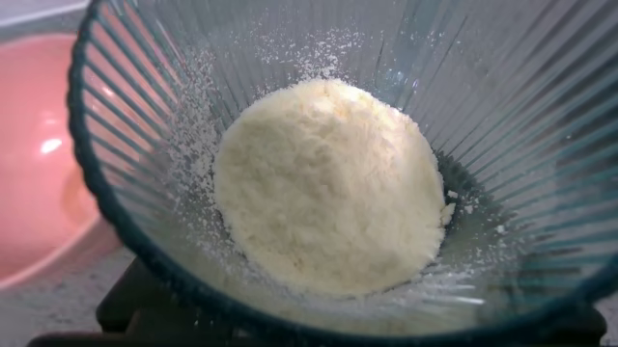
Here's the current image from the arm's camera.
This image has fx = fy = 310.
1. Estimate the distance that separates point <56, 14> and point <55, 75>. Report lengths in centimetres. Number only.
16.4
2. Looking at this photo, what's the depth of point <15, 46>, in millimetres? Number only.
184
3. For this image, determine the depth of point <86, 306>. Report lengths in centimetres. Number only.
19.2
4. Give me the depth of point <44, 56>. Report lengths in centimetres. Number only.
18.8
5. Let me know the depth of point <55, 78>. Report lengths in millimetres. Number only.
196
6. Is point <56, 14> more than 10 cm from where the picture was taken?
Yes
